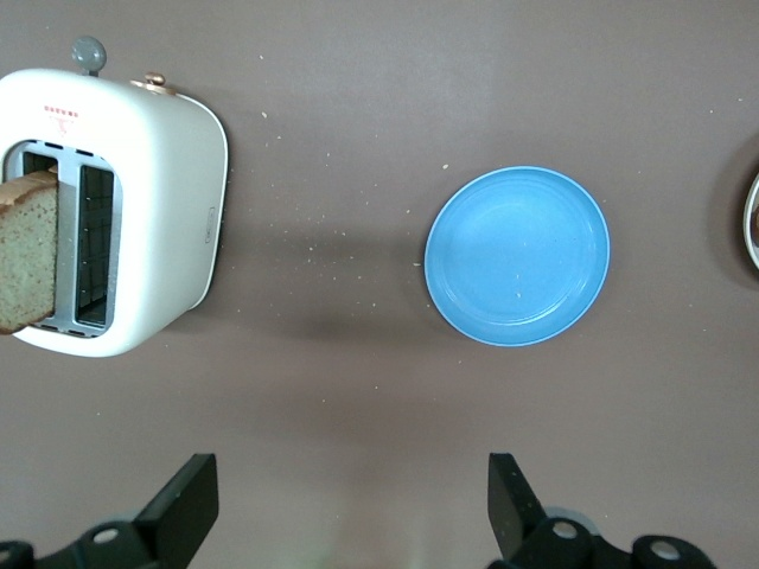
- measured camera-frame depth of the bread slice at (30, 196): 12.5 inches
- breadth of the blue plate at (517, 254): 7.8 inches
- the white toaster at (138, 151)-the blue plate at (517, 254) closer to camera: The white toaster
